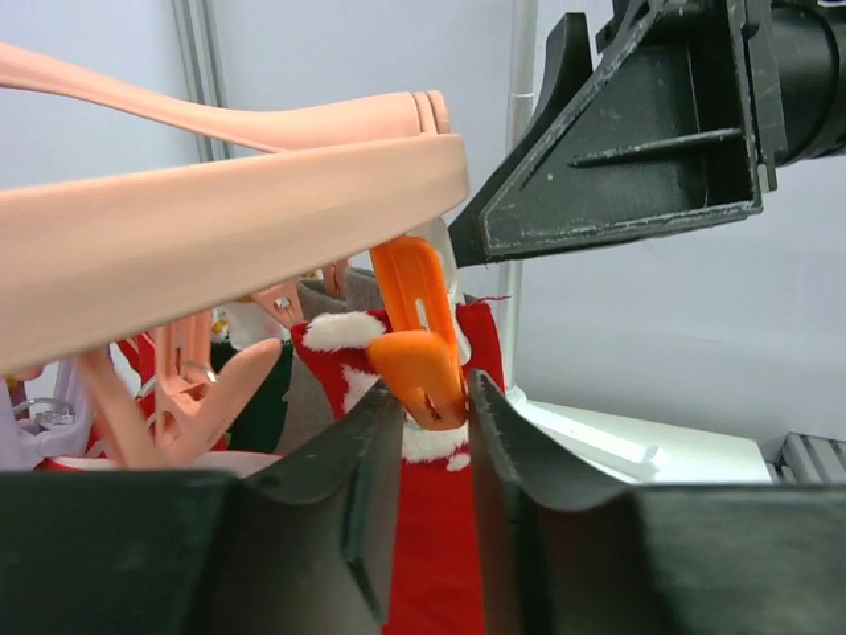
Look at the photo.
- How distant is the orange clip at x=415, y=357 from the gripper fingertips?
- 3.0 cm
